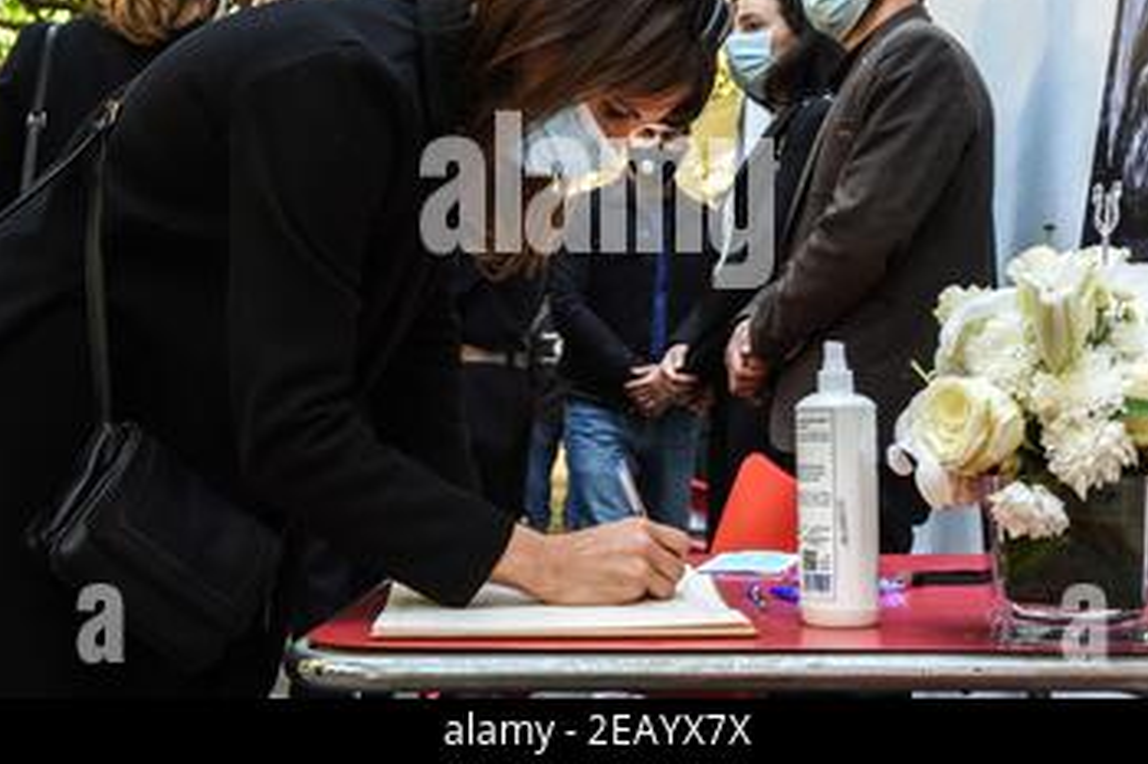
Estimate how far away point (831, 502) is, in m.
2.10
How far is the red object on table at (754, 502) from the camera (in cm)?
315.2
